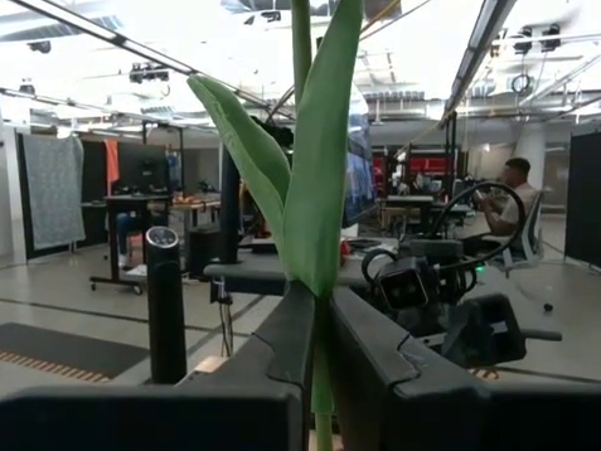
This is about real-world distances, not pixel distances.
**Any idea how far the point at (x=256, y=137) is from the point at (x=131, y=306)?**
About 3.89 m apart.

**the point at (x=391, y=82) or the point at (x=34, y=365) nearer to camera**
The point at (x=34, y=365).

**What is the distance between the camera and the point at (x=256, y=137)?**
0.11 m or so.

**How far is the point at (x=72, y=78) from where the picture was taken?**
Estimated at 4.90 m.

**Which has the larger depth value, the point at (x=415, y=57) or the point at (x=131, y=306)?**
The point at (x=415, y=57) sits farther back.

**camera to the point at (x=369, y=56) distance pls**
The depth is 4.65 m.

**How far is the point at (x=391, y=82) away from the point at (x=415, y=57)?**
Close to 0.36 m.

